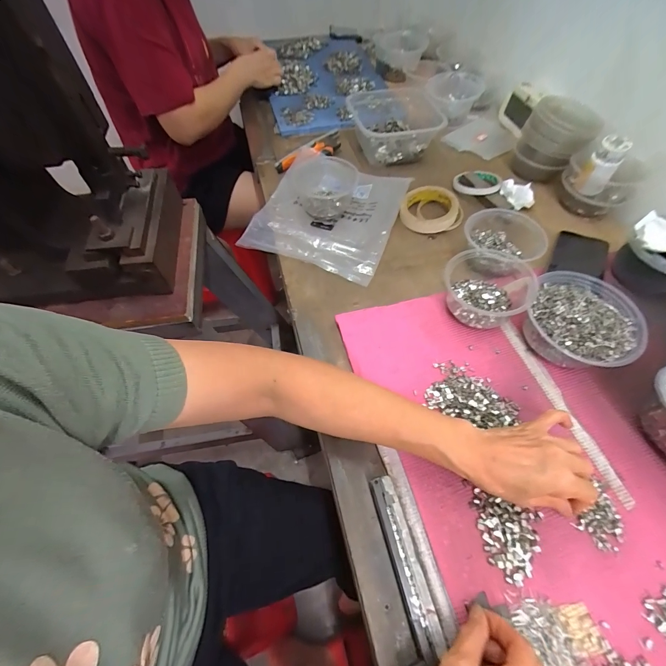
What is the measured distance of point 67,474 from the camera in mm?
199

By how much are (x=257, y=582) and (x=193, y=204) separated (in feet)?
2.201

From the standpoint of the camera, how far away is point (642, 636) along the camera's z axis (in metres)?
0.286

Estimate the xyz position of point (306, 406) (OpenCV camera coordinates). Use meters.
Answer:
(-0.026, 0.072, 0.321)

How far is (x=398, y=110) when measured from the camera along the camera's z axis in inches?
29.24

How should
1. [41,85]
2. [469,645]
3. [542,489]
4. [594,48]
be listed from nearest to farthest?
1. [469,645]
2. [542,489]
3. [41,85]
4. [594,48]

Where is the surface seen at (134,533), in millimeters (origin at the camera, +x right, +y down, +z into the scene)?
(-149, 150, 244)

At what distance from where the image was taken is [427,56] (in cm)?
82.4

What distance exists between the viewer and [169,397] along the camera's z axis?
9.54 inches

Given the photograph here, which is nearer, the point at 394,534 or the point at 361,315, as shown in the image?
the point at 394,534

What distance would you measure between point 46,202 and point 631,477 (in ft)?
2.604

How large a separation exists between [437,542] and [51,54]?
2.117 feet

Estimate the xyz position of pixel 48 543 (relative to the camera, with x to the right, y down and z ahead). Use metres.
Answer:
(-0.167, 0.124, 0.192)

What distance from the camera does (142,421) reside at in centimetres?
23.3

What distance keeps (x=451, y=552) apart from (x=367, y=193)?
56.7 cm

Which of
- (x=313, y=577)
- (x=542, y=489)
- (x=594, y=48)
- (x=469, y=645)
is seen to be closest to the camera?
(x=469, y=645)

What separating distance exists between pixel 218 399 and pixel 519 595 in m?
0.328

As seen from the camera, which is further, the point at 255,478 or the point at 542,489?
the point at 255,478

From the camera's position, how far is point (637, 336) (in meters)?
0.385

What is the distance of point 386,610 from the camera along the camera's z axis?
12.05 inches

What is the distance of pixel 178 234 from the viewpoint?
2.064 ft

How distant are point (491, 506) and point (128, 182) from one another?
2.085 feet
